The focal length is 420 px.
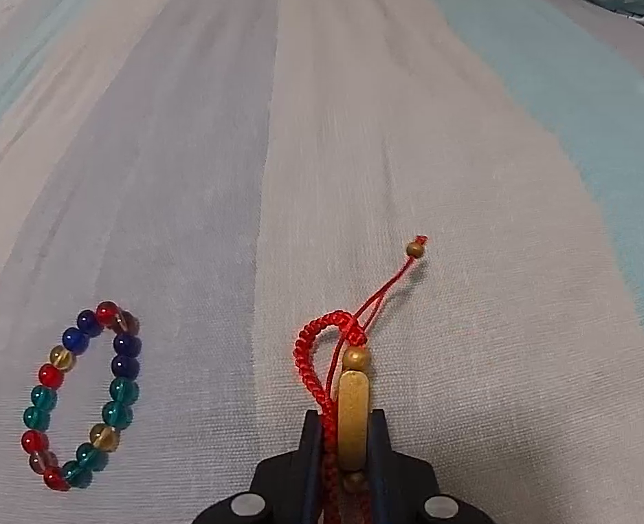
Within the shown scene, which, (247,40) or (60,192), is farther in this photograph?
(247,40)

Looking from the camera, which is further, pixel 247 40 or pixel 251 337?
pixel 247 40

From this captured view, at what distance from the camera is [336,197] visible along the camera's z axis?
183mm

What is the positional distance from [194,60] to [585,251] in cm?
30.2

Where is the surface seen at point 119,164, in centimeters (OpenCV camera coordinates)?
(-11.8, -6.0, 22.4)

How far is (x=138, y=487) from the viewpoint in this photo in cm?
11.8

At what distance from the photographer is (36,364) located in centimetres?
14.9

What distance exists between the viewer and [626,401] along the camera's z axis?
11.4cm

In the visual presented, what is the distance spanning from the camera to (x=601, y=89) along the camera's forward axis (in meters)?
0.234

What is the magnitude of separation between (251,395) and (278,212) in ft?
0.266

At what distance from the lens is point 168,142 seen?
0.753 ft

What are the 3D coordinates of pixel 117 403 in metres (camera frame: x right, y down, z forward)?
(-0.074, 0.048, 0.132)

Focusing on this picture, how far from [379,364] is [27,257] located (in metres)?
0.190

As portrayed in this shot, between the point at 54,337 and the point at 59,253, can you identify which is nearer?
the point at 54,337

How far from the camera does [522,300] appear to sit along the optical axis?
14.3 cm

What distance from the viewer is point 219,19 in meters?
0.358

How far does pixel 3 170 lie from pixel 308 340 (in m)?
0.291
